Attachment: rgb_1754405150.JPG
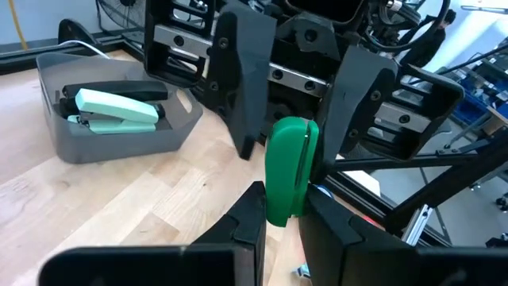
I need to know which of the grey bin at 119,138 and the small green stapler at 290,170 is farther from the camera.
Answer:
The grey bin.
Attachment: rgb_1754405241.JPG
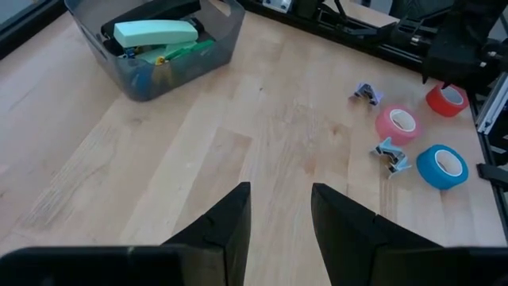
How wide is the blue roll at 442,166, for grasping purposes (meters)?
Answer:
0.065 meters.
